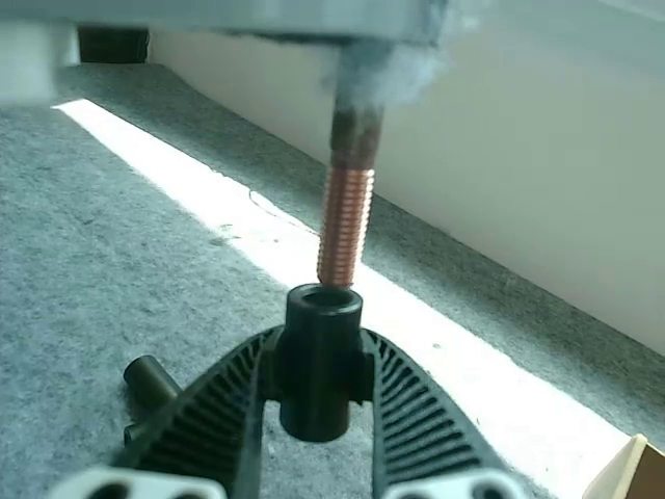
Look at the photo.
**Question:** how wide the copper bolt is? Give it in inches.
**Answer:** 0.4 inches

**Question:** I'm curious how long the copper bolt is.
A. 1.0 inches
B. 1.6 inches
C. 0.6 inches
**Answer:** B

